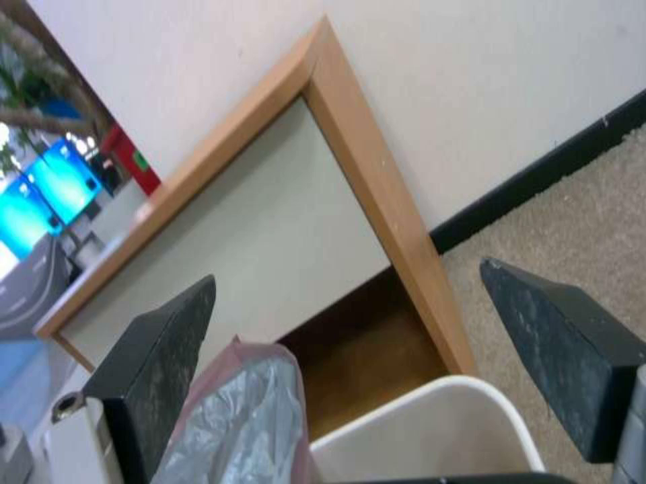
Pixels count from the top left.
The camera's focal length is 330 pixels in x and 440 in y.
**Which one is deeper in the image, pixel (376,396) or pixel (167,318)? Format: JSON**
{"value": "pixel (376,396)"}

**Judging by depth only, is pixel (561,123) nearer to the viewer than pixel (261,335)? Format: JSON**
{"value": false}

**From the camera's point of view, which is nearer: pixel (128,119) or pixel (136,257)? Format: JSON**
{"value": "pixel (136,257)"}

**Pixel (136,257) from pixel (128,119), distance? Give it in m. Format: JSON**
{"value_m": 0.412}

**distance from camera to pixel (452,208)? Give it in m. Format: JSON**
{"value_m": 0.722}

